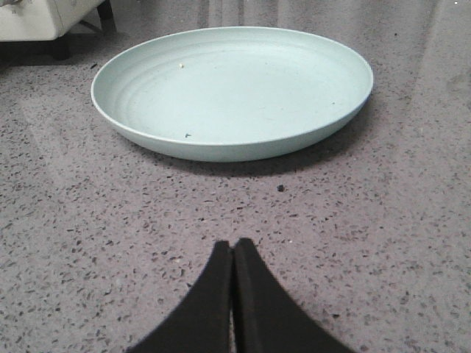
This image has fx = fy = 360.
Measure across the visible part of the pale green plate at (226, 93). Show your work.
Actual span ≈ 18.1 cm
Opposite edges: (94, 101), (371, 87)
Span in the image = √((371 - 94)² + (101 - 87)²) = 277 px
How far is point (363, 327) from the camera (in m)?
0.138
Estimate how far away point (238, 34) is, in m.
0.345
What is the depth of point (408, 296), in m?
0.147
